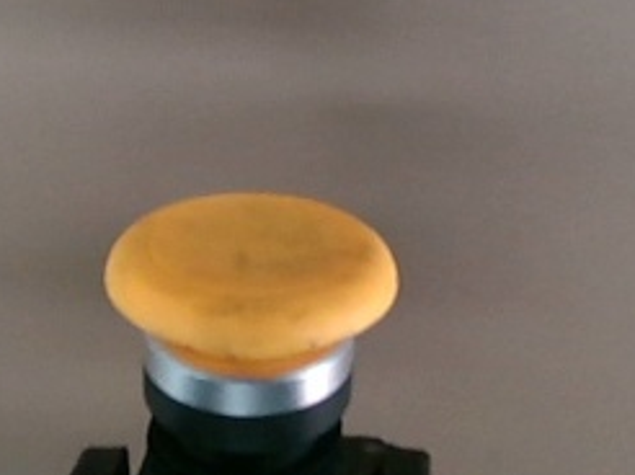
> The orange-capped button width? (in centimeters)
4.2 centimetres
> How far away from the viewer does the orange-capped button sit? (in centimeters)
Approximately 14.3 centimetres.
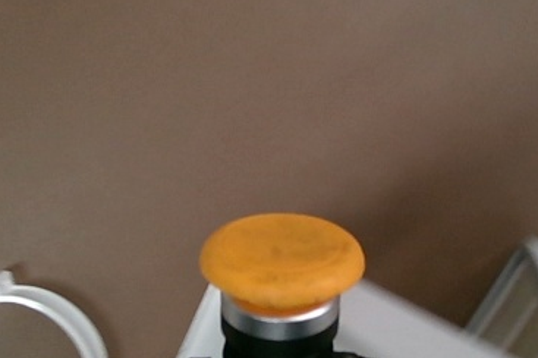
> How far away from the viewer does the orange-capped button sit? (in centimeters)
Approximately 14.1 centimetres.
